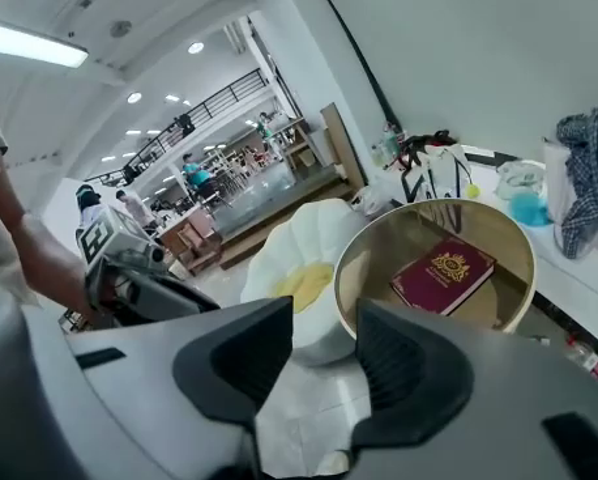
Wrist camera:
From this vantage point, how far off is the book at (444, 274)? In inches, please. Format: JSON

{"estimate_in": 15.9}

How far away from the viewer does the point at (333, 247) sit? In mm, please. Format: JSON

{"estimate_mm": 1110}

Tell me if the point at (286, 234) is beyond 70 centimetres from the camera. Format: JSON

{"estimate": true}

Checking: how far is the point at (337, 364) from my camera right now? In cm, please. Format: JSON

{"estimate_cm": 88.4}

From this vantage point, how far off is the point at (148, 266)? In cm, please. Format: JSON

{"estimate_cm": 22.8}

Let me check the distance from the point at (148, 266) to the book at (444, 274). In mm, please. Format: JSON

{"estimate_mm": 561}

